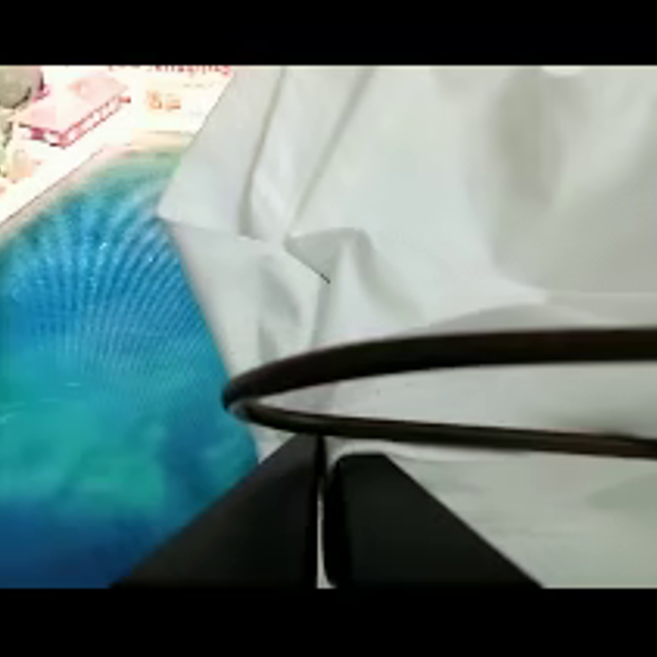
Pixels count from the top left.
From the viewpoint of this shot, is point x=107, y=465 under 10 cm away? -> no
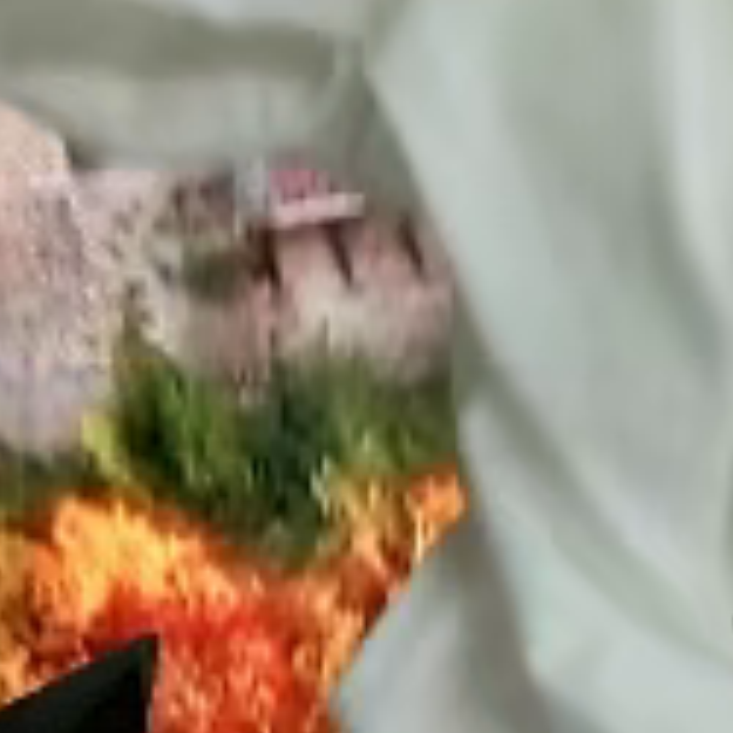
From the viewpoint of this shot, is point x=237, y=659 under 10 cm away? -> no
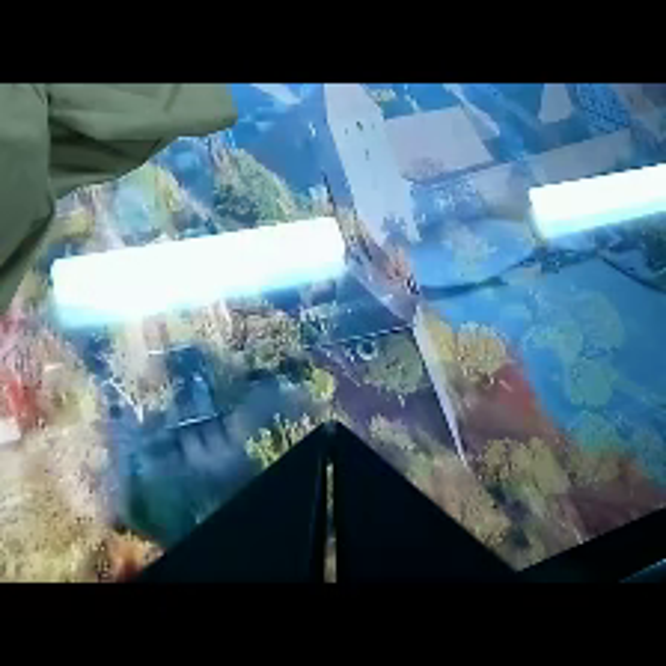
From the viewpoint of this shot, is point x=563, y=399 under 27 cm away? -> no
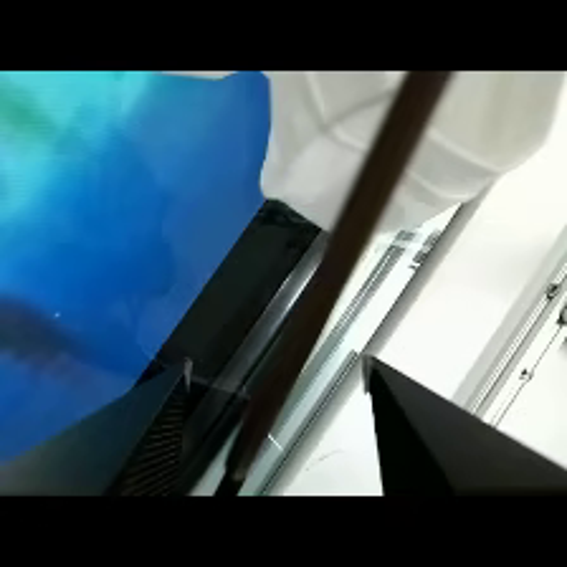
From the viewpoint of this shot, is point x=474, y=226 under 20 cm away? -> no
